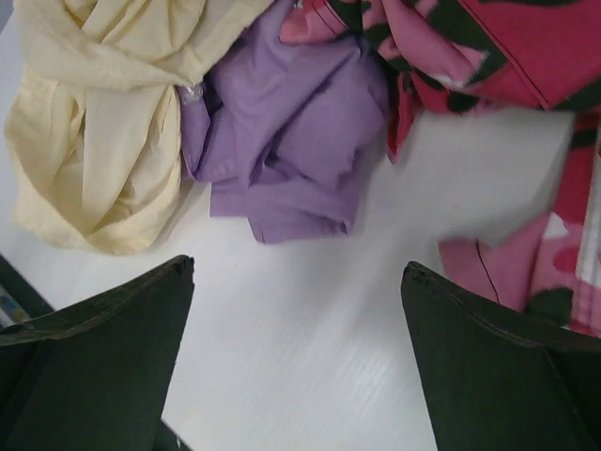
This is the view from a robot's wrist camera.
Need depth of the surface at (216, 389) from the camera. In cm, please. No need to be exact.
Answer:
28 centimeters
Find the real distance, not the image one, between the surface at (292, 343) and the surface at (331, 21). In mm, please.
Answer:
209 millimeters
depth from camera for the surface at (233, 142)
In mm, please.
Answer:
280 millimeters
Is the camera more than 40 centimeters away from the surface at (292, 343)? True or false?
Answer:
false
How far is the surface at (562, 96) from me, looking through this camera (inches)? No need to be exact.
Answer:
7 inches
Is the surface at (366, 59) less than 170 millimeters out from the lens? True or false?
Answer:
false
